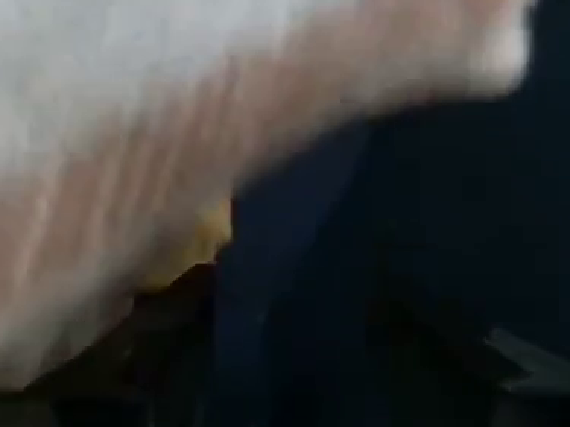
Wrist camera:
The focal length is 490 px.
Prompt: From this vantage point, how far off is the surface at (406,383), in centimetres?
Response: 8.6

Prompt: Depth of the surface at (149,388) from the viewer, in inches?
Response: 2.3

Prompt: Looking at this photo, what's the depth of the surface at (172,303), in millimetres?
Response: 80

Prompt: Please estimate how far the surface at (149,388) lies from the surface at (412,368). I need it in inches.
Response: 1.8

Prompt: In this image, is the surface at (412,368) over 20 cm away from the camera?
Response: No.

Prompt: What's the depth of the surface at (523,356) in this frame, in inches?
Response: 2.7

